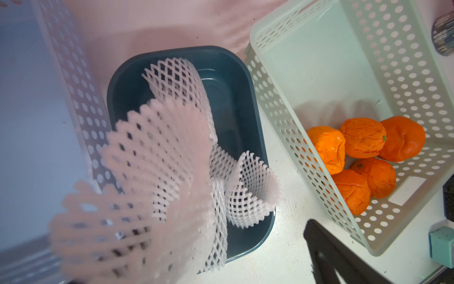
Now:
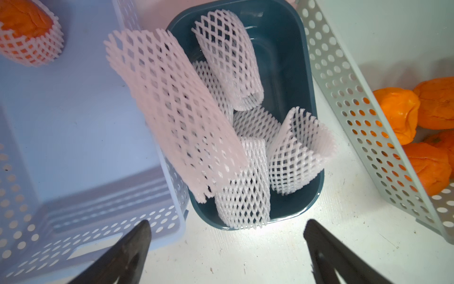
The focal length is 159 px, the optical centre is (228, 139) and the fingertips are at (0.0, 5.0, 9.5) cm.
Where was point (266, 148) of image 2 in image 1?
[224, 185]
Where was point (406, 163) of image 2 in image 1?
[337, 193]
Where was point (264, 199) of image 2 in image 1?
[221, 240]
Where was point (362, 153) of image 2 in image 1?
[308, 179]
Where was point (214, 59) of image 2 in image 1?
[165, 106]
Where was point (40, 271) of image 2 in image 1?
out of view
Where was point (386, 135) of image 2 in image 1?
[322, 170]
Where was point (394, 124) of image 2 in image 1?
[328, 157]
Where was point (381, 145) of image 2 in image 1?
[320, 176]
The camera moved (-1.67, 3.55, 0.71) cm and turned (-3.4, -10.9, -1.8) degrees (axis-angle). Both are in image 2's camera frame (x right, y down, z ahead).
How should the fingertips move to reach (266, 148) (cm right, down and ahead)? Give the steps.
Same point in image 1: (224, 185)
Lens distortion: small, but non-square pixels can throw off triangulation
Estimated depth ~ 20.3 cm
Right of the camera ~ 4.9 cm
Down from the camera ~ 1.0 cm
From the fingertips = (right, down, depth) - fingertips = (4.9, 1.0, 20.3) - (0.0, 5.0, 9.5) = (4.9, -4.0, 10.8) cm
Would closing now pinch that exact spot? no
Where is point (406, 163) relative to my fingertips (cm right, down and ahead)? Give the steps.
Same point in image 1: (337, 193)
Lens distortion: small, but non-square pixels can throw off triangulation
Estimated depth ~ 17.3 cm
Right of the camera ~ 19.4 cm
Down from the camera ~ 2.4 cm
From the fingertips = (right, down, depth) - fingertips = (19.4, 2.4, 17.3) - (0.0, 5.0, 9.5) = (19.4, -2.6, 7.8) cm
Would closing now pinch that exact spot? no
